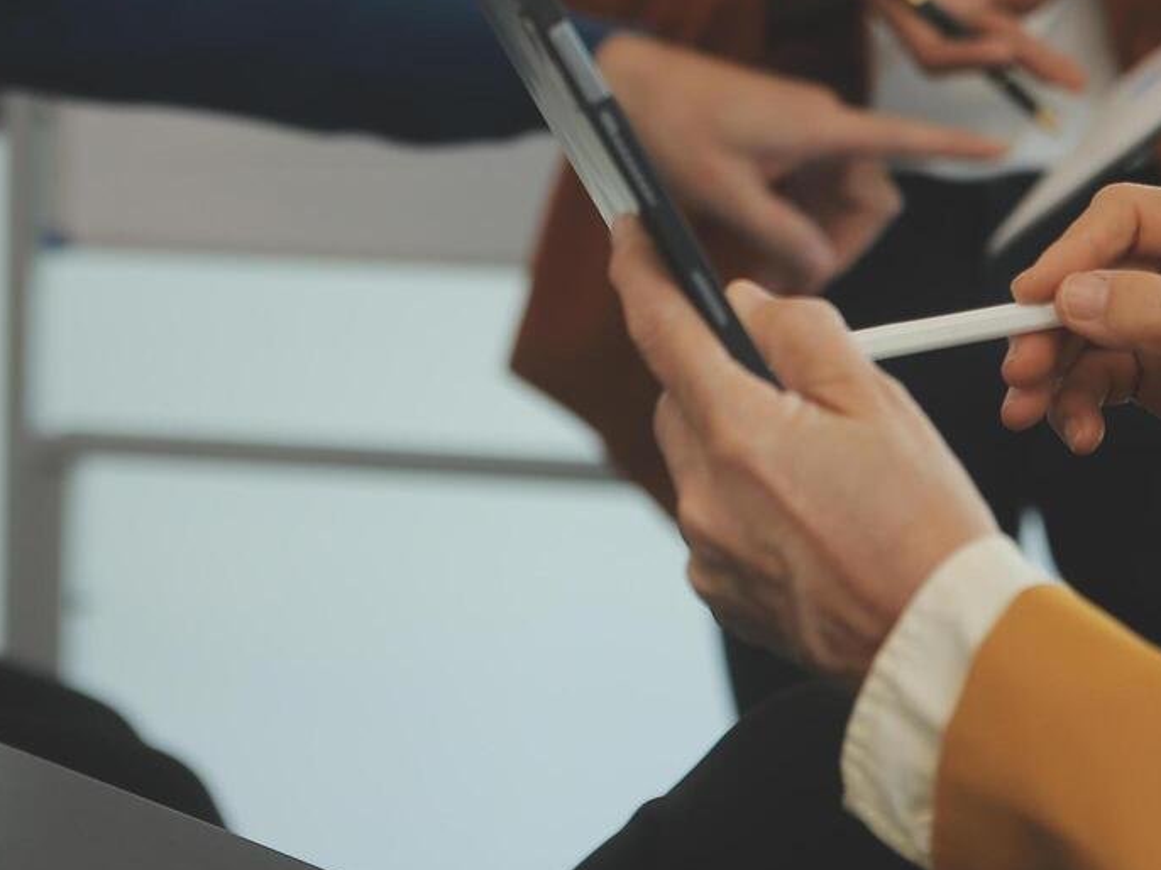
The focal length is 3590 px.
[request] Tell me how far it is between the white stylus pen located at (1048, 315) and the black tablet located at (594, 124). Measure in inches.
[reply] 6.4 inches.
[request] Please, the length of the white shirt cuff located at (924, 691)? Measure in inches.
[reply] 3.5 inches.
